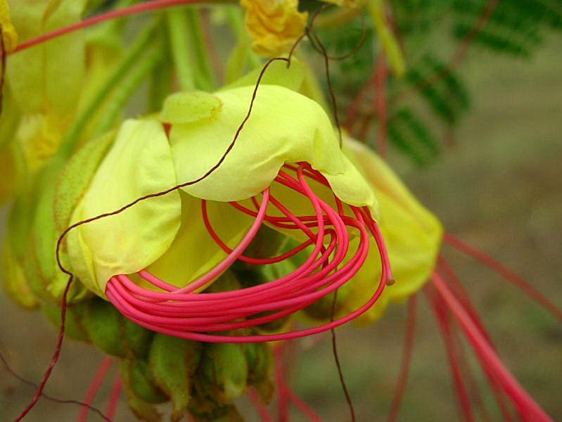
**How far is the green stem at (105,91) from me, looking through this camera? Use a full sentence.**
The camera is separated from the green stem at (105,91) by 171 millimeters.

